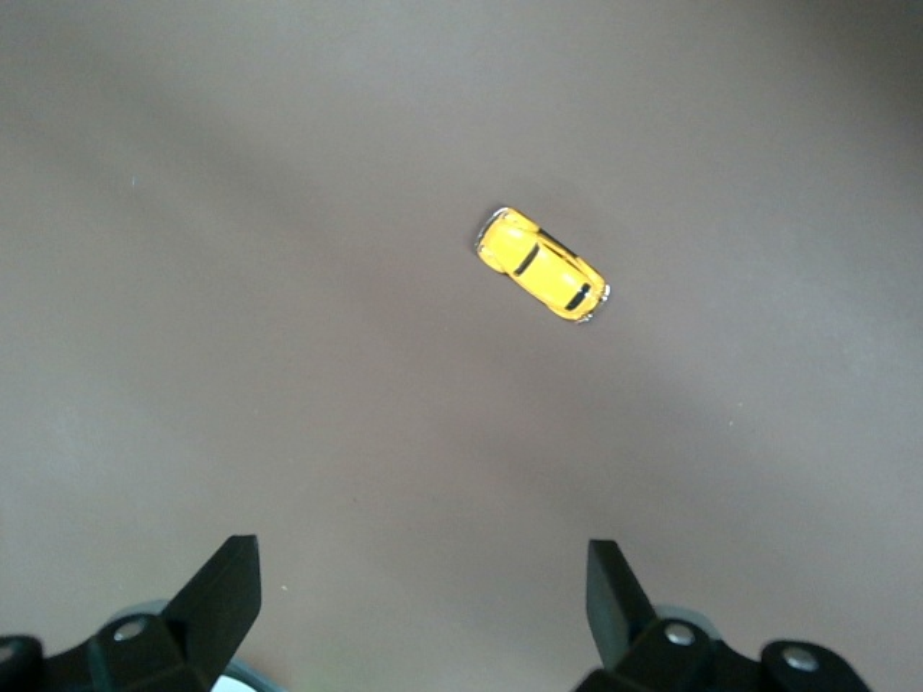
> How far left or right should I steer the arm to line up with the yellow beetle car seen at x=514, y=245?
2.0 inches to the right
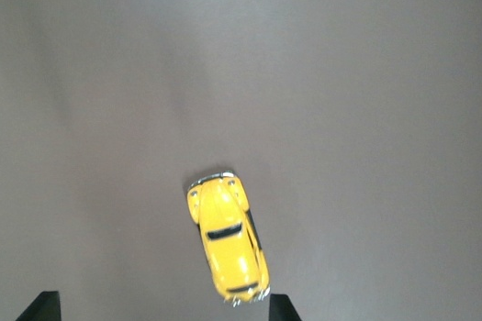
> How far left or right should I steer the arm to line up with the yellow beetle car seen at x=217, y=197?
1.2 inches to the right
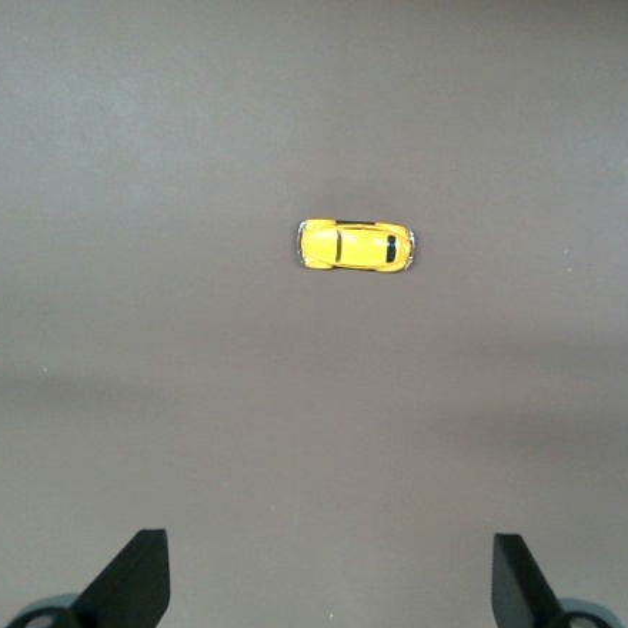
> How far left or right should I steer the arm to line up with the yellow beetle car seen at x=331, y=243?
0.9 inches to the left
